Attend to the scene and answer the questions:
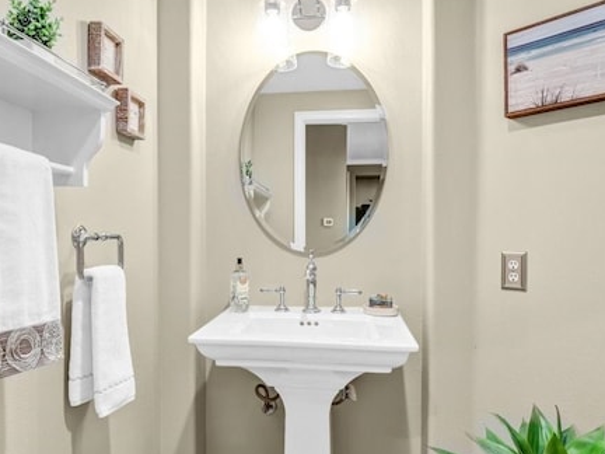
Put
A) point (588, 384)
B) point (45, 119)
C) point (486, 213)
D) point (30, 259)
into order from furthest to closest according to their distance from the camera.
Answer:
point (486, 213) → point (588, 384) → point (45, 119) → point (30, 259)

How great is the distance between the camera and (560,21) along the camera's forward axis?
157 centimetres

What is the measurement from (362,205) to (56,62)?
1.34 meters

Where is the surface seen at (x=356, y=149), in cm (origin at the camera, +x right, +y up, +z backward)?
(23, 33, -208)

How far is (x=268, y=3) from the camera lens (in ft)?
6.63

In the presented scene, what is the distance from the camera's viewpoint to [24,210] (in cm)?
86

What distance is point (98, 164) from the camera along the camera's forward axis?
4.80 ft

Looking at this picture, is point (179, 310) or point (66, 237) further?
point (179, 310)

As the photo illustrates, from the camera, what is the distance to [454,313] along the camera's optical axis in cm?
188

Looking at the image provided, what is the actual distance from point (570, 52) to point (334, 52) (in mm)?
897

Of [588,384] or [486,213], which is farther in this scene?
[486,213]

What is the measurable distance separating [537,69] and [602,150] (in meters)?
0.35

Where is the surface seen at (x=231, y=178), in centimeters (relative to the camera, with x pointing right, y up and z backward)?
(-31, 21, -211)

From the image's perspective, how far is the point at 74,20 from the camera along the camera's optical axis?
135cm

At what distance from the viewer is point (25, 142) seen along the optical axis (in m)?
1.10

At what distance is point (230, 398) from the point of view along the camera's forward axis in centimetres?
208

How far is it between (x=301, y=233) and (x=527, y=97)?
98 cm

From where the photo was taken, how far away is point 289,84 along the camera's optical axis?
2101 mm

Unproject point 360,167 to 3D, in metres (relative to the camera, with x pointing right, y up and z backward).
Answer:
(0.24, 0.25, -2.08)

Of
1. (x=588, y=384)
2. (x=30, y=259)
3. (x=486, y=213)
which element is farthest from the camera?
(x=486, y=213)

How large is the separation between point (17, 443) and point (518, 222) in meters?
1.64

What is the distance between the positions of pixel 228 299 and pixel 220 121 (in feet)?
2.56
